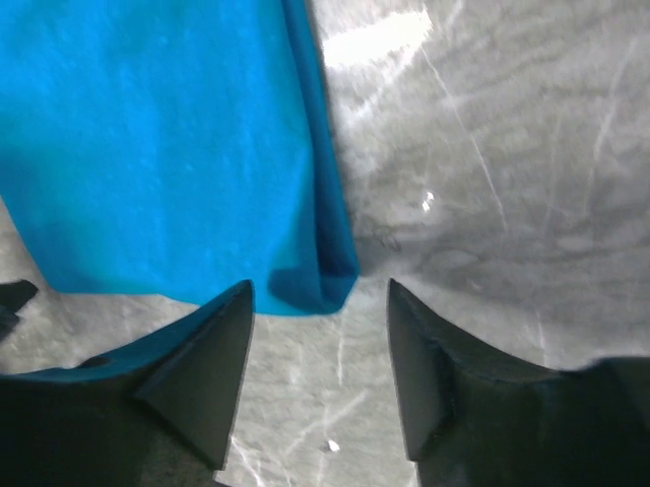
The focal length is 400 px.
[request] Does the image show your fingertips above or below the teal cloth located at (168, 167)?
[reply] The fingertips appear below the teal cloth located at (168, 167) in the image.
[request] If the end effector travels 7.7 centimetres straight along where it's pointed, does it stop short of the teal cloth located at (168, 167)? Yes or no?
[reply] no
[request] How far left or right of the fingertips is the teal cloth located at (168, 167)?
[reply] That's 67 millimetres to the left.
